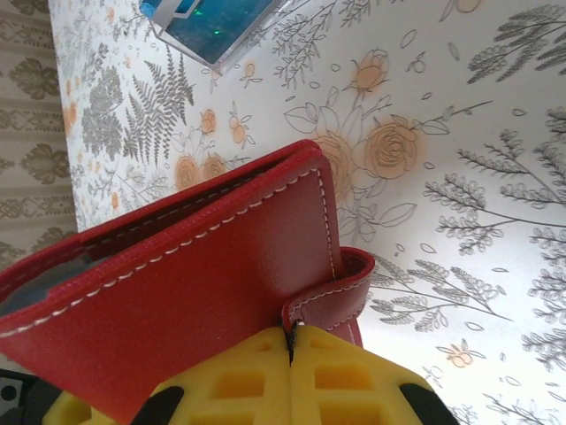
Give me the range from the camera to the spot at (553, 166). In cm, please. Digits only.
12.1
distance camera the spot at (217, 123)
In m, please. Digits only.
0.257
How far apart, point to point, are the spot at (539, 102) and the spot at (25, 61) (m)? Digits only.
0.713
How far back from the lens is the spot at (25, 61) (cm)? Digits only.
56.3
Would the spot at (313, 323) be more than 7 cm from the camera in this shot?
Yes
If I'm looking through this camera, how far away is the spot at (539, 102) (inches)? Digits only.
4.8
